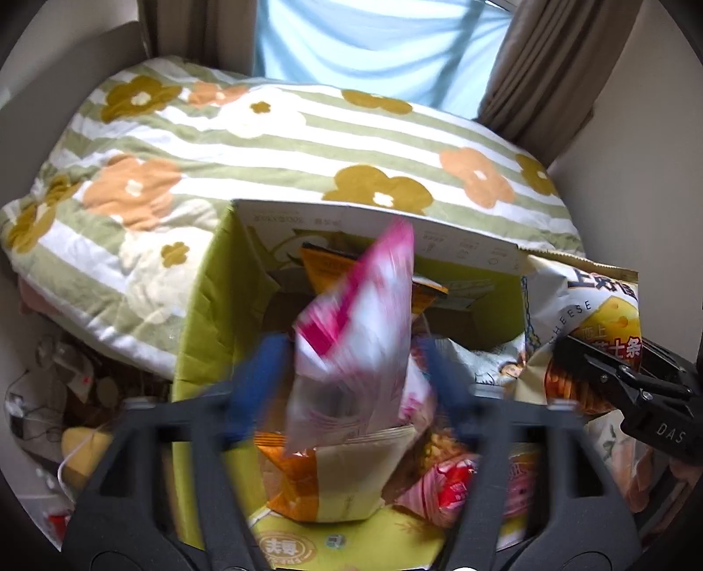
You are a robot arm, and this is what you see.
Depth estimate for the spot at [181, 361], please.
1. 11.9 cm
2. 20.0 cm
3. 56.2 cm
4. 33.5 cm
1.
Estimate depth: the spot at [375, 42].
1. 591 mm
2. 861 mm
2.
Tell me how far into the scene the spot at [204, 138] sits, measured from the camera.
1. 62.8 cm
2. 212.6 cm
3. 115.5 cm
1.
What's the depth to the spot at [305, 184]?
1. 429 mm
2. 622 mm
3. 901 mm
2.
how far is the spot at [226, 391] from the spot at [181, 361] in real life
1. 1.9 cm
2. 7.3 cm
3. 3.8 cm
2.
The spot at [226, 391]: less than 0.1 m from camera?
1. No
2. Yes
2.
